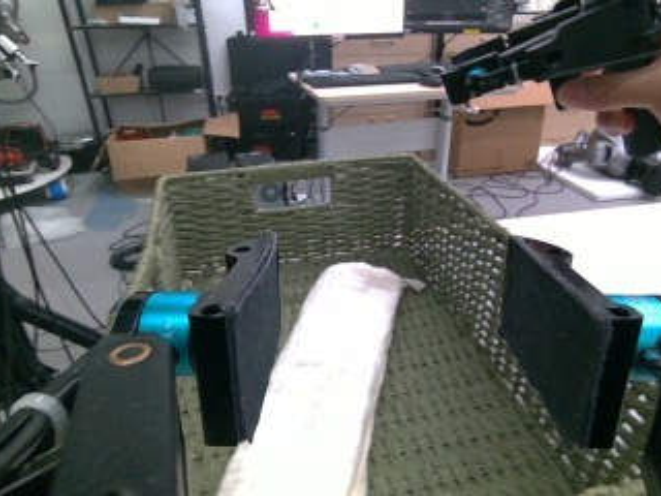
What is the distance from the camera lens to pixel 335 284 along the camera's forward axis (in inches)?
16.50

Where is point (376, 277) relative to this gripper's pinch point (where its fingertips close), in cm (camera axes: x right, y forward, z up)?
(3.1, 31.7, -2.1)

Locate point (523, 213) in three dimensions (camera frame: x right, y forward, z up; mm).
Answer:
(939, 2136, 166)

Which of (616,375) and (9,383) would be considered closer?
(616,375)

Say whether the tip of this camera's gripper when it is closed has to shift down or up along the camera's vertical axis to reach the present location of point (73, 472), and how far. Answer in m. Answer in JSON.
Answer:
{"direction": "down", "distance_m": 0.017}

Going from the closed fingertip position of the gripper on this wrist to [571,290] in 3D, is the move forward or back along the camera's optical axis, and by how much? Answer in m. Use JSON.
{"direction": "back", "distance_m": 0.036}

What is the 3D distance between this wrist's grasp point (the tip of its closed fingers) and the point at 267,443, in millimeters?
208

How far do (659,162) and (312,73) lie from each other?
6.059 ft

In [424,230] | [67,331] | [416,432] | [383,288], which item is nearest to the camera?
[416,432]

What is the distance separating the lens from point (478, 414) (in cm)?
31.4

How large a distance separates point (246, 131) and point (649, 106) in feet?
8.974

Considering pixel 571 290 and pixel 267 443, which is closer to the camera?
pixel 571 290

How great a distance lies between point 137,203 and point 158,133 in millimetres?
473

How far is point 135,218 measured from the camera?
7.461 ft

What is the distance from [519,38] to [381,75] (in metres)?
1.531

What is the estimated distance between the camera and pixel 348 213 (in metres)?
0.495

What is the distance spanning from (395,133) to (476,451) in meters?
1.891

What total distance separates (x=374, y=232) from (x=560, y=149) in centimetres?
257.1

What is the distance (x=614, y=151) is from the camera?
7.793ft

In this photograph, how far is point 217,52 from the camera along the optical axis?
2.895m

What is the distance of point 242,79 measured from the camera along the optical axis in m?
2.944

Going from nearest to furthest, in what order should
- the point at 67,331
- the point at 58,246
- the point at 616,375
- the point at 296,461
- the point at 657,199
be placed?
the point at 616,375
the point at 296,461
the point at 67,331
the point at 58,246
the point at 657,199

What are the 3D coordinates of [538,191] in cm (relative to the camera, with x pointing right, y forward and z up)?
(112.8, 238.2, 30.9)

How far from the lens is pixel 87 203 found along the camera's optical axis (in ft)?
8.008

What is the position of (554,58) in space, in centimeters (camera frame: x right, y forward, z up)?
(13.9, 27.1, 11.7)

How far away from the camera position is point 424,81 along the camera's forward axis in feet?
5.448
